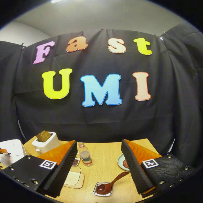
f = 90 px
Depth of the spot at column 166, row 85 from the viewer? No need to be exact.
approx. 73 centimeters

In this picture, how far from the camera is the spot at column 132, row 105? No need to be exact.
approx. 76 centimeters

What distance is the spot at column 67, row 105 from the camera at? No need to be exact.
approx. 76 centimeters

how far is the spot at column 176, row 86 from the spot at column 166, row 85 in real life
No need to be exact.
approx. 12 centimeters

